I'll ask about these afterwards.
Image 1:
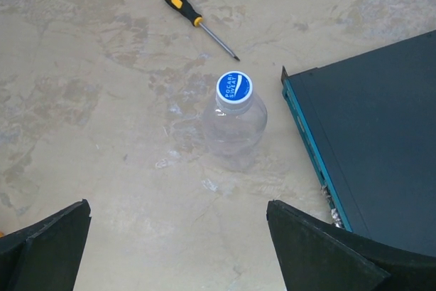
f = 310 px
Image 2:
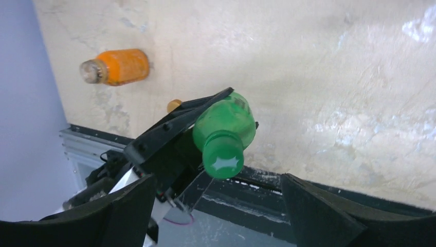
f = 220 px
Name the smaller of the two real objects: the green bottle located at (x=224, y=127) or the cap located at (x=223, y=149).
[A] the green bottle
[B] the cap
[B]

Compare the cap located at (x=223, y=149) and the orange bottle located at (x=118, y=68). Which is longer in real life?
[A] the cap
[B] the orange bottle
[B]

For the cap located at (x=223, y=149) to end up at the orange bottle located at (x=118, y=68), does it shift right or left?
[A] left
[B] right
[A]

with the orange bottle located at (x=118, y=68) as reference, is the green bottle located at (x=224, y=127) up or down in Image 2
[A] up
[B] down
[B]

